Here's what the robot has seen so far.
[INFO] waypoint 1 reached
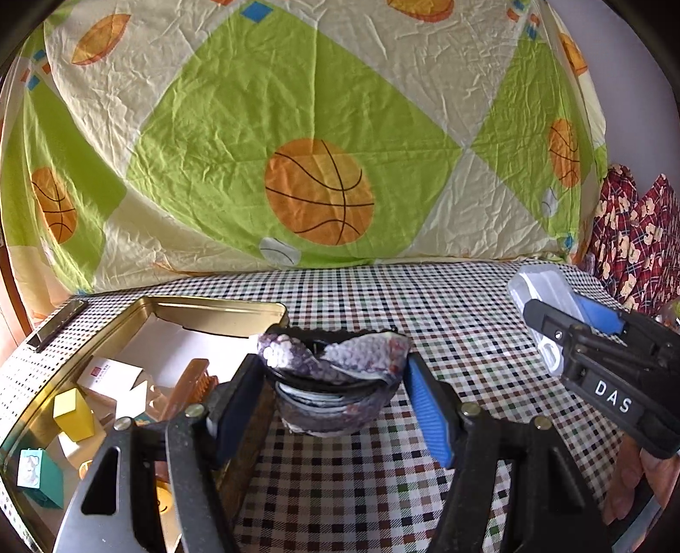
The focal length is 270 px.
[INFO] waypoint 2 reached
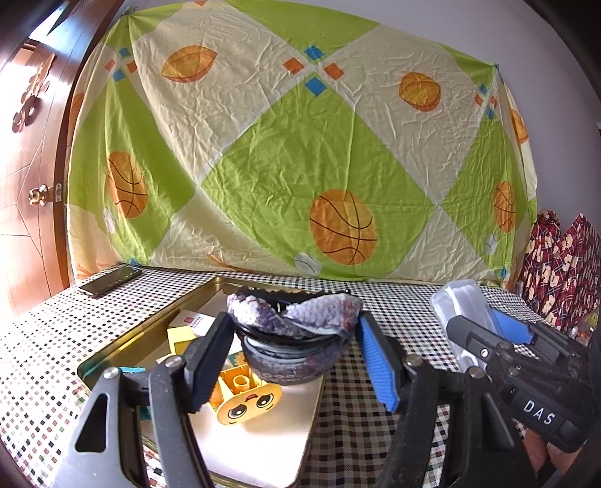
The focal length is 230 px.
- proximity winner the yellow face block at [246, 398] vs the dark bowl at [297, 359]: The dark bowl
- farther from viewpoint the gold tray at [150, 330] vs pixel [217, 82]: Pixel [217, 82]
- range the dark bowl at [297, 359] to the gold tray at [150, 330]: 21 centimetres
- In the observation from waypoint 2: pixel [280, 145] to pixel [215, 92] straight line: 20 centimetres
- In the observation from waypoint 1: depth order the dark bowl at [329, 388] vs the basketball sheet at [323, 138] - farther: The basketball sheet
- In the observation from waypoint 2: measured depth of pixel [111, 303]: 31 centimetres
